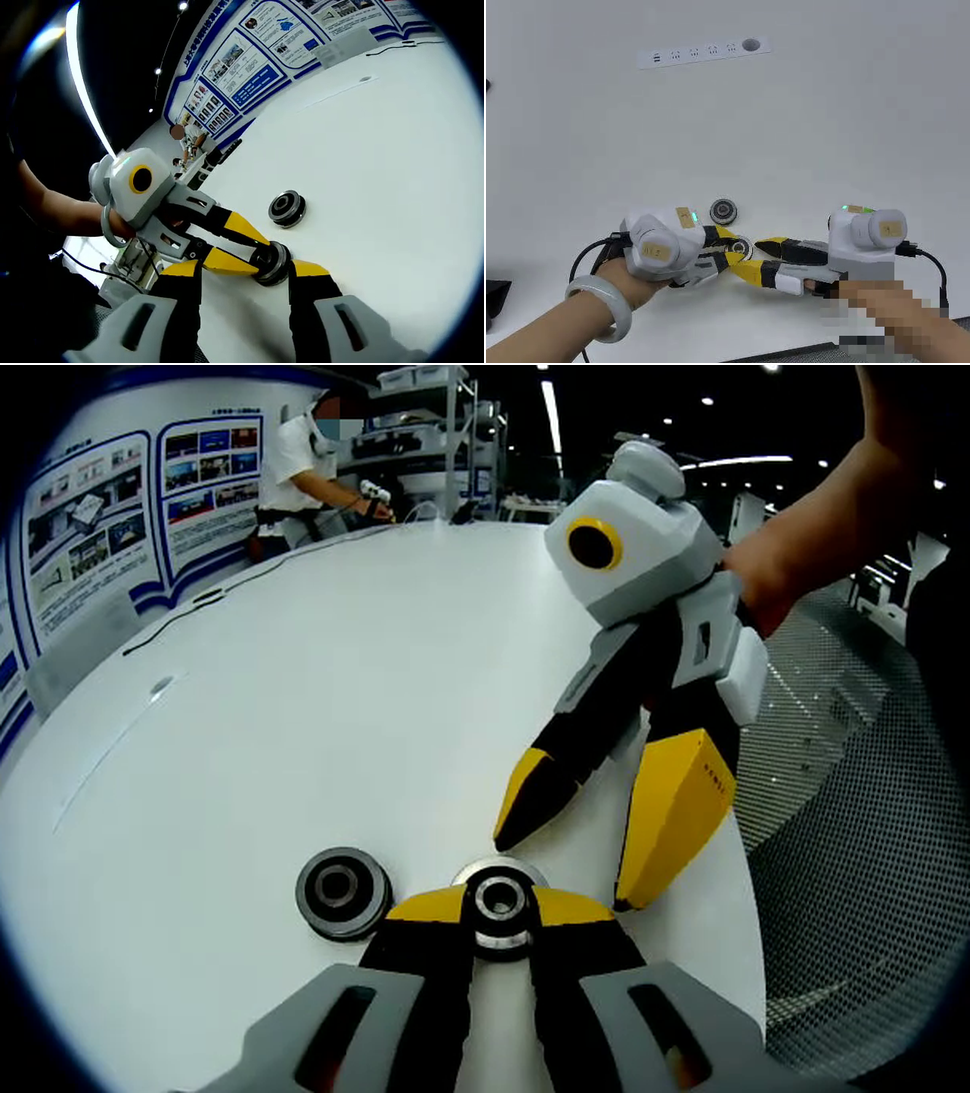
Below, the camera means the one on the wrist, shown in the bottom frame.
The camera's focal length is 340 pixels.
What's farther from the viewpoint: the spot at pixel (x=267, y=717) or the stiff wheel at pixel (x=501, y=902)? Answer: The spot at pixel (x=267, y=717) is further.
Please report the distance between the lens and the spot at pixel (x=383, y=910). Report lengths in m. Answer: Around 0.119 m.
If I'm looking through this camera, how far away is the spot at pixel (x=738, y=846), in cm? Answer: The spot at pixel (x=738, y=846) sits about 14.9 cm away.
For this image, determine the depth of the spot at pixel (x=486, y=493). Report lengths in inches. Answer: Depth: 117.4 in.
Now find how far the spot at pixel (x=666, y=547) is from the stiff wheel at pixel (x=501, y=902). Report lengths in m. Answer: It's about 0.161 m.
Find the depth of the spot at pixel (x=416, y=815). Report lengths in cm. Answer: Somewhere near 17.3 cm.
